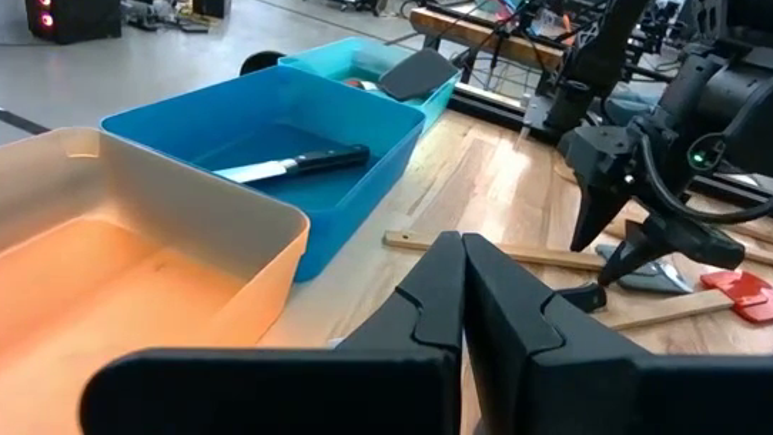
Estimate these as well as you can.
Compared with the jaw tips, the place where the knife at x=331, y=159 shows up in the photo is higher.
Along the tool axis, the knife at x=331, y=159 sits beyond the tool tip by 35.8 cm.
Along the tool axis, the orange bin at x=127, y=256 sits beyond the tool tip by 17.5 cm.
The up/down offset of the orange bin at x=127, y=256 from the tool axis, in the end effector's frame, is 9.6 cm down.
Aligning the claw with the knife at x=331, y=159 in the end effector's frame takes 10.1 cm left and 8.4 cm down.
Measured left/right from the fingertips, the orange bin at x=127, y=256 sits 20.6 cm left.
